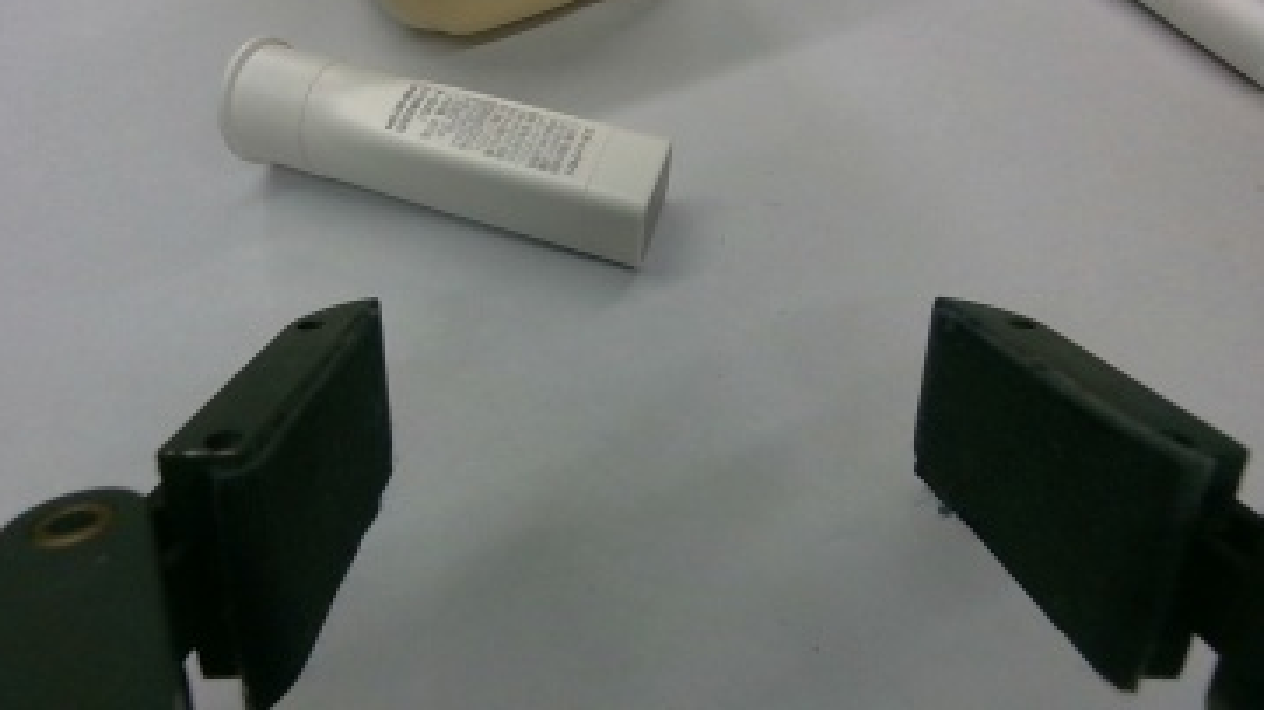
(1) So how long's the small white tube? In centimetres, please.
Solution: 8.9 cm
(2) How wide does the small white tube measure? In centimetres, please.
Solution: 2.4 cm
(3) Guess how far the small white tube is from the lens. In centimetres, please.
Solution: 14.3 cm
